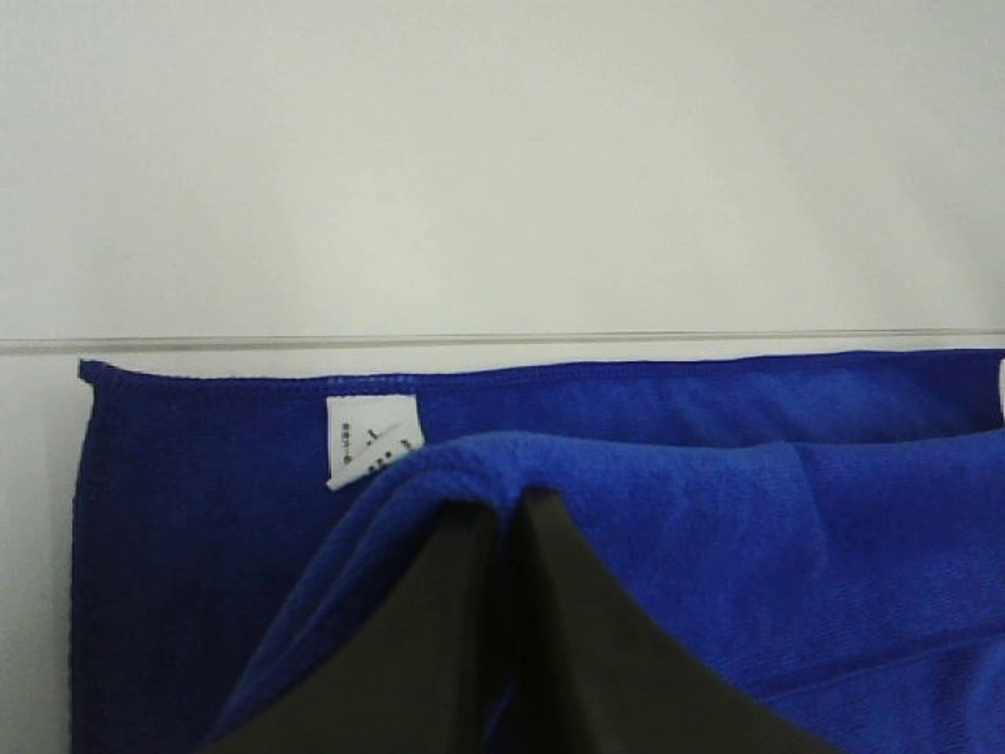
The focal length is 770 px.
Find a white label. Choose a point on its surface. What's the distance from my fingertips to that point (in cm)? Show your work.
Where the fingertips would meet: at (499, 546), depth ≈ 12.1 cm
White label: at (372, 443), depth ≈ 21.7 cm
Forward = object depth − fingertip depth = 21.7 − 12.1 = 9.6 cm
Right of the fingertips ≈ -3.6 cm
Down from the fingertips ≈ -0.3 cm
Distance = √(forward² + right² + down²) = √(9.6² + (-3.6)² + (-0.3)²) = 10.3 cm
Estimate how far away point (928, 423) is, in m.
0.316
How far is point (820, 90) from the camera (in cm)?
43.0
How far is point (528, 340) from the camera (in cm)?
26.0
